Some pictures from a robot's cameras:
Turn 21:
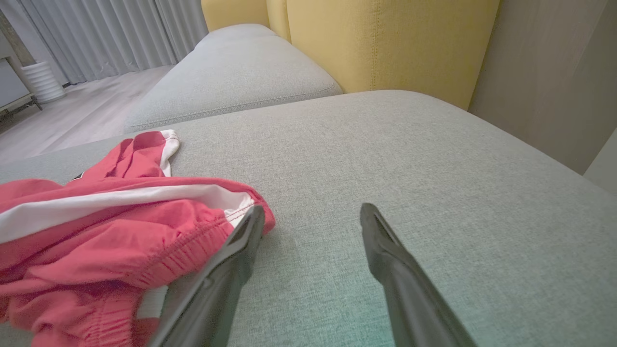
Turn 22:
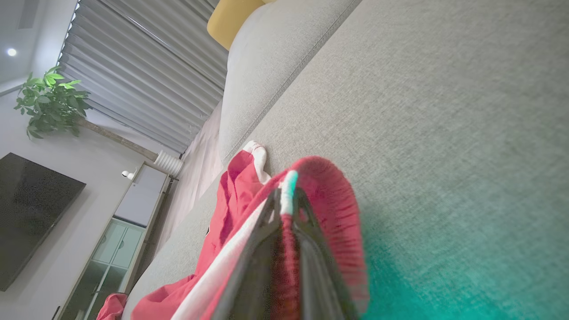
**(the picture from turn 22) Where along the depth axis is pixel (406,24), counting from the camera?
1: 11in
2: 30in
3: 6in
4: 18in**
3

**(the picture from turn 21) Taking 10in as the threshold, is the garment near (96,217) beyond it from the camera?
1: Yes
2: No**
2

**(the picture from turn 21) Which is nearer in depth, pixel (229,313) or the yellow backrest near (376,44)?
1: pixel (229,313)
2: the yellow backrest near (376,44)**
1

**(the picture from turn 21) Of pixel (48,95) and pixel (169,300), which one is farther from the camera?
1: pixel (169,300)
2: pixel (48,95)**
2

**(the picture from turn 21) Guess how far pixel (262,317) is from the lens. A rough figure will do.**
5in

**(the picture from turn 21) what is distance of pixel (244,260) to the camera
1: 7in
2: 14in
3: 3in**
3

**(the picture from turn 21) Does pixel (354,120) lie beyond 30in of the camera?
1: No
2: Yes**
1

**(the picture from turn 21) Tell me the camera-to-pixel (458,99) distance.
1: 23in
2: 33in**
1

